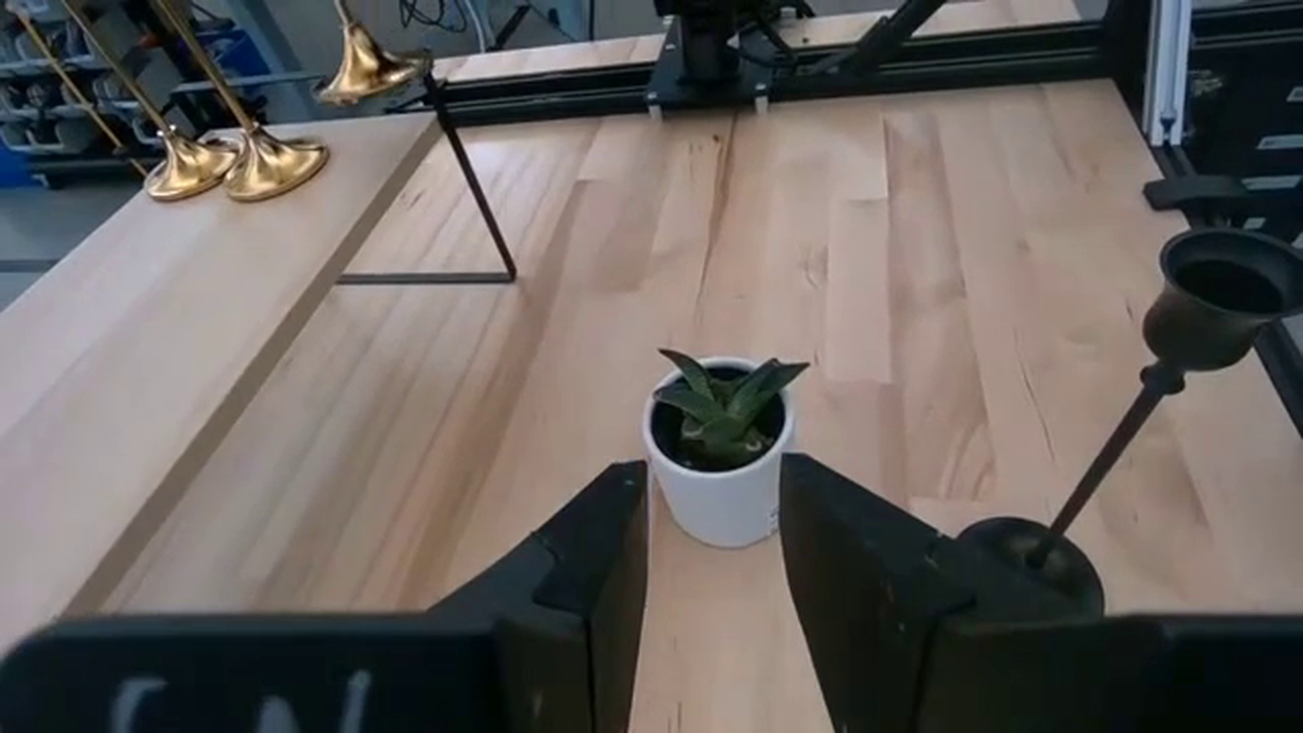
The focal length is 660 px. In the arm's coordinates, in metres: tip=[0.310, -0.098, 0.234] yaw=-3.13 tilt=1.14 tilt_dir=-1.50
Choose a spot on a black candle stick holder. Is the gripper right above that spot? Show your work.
Black candle stick holder: pixel (1232, 271)
Where the gripper would land: below the picture
Error right in the picture ≈ 0.136 m
Error up in the picture ≈ 0.073 m
Picture right, in the arm's axes = (cos(yaw), sin(yaw)) = (cos(-3.13), sin(-3.13)) = (-1.000, -0.012)
Picture up, in the arm's axes = (-sin(yaw), cos(yaw)) = (0.012, -1.000)
Move = error right × picture right + error up × picture up = 0.136 × (-1.000, -0.012) + 0.073 × (0.012, -1.000) = (-0.135, -0.075) m
Goal = tip + move = (0.310, -0.098) + (-0.135, -0.075) = (0.175, -0.173) m
Distance to move = √((-0.135)² + (-0.075)²) = 0.154 m
Lined up (within 0.02 m)? 0.154 ≥ 0.02, so no
